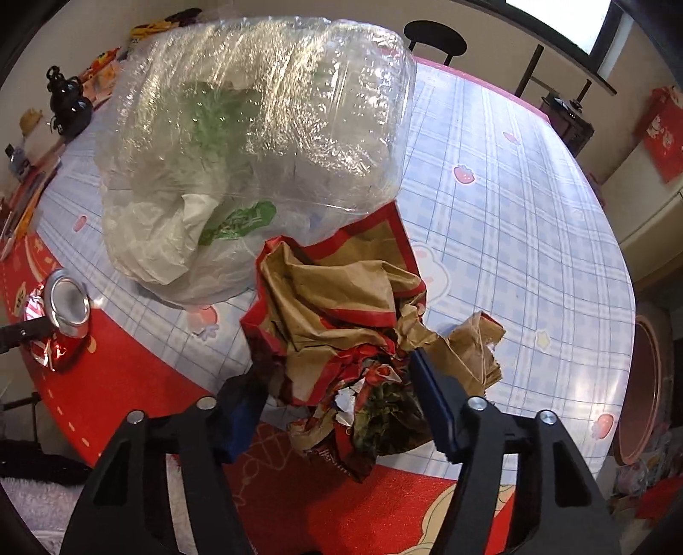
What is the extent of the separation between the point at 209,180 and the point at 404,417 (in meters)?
0.15

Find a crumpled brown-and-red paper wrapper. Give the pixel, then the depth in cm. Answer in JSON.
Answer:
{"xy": [342, 308], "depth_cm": 11.0}

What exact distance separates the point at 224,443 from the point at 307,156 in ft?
0.35

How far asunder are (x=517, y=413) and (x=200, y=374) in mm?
238

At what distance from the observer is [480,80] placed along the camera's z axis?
362mm

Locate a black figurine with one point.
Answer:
(68, 103)

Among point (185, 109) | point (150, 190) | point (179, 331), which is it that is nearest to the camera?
point (185, 109)

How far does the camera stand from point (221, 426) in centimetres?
6.7

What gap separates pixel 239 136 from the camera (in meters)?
0.10

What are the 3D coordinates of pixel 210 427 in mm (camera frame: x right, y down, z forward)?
(-39, 44, 64)

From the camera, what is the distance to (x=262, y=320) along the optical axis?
11.0 centimetres

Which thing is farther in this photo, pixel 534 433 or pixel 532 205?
pixel 532 205

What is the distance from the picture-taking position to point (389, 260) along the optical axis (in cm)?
13.1

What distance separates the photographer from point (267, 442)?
143mm

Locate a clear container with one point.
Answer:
[256,150]

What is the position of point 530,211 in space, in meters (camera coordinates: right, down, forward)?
(0.208, -0.079, 0.223)

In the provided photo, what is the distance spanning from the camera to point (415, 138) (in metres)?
0.25

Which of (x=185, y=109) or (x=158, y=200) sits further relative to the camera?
(x=158, y=200)

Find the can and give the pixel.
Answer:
(64, 308)

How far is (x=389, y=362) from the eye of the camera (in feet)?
0.38

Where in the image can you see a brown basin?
(645,384)

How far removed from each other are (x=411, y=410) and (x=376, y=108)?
13.7 centimetres
